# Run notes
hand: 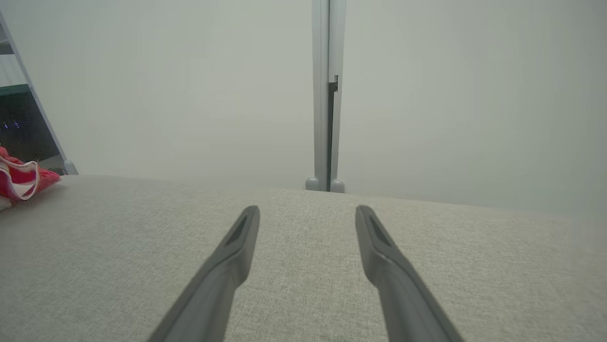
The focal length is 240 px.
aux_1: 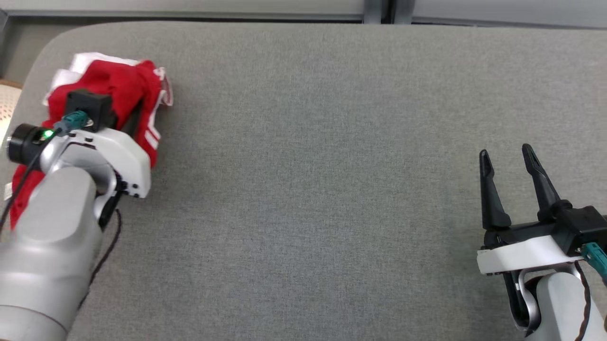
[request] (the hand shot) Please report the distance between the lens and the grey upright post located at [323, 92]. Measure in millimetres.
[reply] Roughly 588 millimetres
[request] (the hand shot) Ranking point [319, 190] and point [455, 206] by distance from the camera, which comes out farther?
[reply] Point [319, 190]
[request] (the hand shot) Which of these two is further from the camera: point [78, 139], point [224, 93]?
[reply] Point [78, 139]
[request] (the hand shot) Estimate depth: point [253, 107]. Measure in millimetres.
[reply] Roughly 638 millimetres
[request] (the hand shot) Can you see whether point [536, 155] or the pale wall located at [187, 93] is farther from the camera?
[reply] The pale wall located at [187, 93]
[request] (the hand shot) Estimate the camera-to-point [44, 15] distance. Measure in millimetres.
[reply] Roughly 664 millimetres
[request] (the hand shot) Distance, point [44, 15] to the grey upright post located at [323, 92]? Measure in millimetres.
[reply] Roughly 835 millimetres
